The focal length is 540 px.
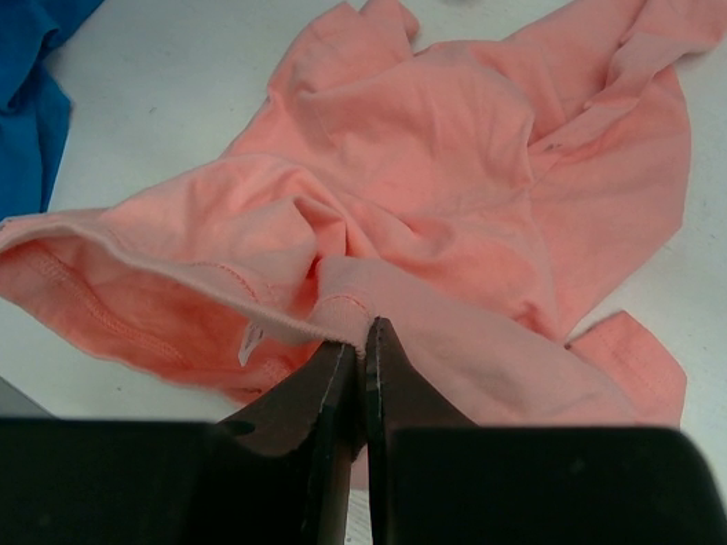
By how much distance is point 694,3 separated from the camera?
33.5 centimetres

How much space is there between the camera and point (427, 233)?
284 mm

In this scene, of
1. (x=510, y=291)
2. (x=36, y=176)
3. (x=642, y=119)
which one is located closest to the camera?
(x=510, y=291)

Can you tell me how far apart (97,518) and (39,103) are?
0.434m

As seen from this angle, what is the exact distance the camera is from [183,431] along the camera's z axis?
0.035 meters

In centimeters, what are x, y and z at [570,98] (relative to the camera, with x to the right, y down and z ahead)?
(13.3, -11.2, 33.9)

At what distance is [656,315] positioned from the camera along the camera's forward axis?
0.317m

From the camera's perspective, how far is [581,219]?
0.300 metres

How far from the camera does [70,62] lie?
1.330 feet

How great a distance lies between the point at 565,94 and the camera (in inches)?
13.37

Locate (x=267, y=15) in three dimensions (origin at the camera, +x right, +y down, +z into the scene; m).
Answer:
(-0.069, -0.187, 0.393)

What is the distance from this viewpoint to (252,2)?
397 mm

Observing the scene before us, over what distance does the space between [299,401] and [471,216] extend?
0.712 feet

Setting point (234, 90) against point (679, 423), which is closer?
point (679, 423)

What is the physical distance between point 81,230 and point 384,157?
188 mm

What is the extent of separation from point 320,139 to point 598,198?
172 millimetres

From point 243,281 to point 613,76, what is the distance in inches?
10.43

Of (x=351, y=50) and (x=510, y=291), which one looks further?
(x=351, y=50)

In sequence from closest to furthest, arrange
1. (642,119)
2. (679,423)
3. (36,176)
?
(679,423) → (642,119) → (36,176)

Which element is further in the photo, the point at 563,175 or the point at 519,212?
the point at 563,175

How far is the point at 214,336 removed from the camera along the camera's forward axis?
19.1cm

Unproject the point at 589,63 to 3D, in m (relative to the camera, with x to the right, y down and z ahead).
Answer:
(0.148, -0.136, 0.343)

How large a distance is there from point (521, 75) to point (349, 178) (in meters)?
0.124
